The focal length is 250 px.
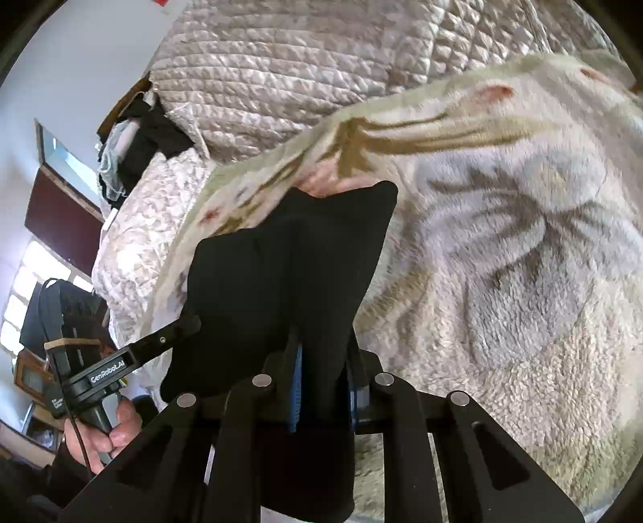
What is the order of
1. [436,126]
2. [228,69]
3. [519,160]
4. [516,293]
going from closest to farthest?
[516,293] → [519,160] → [436,126] → [228,69]

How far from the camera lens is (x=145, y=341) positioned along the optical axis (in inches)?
5.90

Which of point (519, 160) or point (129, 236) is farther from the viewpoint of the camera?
point (129, 236)

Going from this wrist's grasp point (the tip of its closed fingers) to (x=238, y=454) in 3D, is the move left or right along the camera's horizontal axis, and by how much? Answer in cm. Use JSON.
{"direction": "left", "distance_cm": 2.1}

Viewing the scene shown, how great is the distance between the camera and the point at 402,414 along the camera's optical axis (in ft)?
0.196

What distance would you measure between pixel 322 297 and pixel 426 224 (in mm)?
89

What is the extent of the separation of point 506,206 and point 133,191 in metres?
0.682

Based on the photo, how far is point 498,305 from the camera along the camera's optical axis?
101mm

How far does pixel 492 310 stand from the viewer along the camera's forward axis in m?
0.102

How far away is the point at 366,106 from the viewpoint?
317mm

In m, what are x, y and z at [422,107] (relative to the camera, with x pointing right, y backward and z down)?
(0.131, -0.247, -0.208)

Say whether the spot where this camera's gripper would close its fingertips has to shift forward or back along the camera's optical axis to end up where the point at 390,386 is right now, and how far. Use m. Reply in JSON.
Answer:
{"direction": "back", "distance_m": 0.056}

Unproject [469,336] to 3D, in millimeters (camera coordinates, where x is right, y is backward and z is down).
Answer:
(74, -103, 33)

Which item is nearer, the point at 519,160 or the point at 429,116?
the point at 519,160

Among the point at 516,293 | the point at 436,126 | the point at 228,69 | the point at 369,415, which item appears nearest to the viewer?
the point at 369,415

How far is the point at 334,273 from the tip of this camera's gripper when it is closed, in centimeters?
3.5

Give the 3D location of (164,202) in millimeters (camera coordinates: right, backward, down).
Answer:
(-352, -466, -152)

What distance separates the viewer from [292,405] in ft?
0.224

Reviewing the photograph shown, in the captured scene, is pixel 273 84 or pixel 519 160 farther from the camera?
pixel 273 84

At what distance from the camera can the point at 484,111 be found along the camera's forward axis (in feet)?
0.571

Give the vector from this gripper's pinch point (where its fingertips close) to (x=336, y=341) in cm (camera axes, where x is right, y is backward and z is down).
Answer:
(0.6, 2.0, -0.4)

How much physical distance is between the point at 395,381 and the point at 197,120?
25.51 inches

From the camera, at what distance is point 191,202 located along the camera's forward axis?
51.6cm

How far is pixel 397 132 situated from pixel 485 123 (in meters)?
0.106

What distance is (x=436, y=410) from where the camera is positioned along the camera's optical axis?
0.216 ft

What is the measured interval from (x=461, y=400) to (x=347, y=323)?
6.2 cm

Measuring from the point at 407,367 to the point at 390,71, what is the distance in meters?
0.424
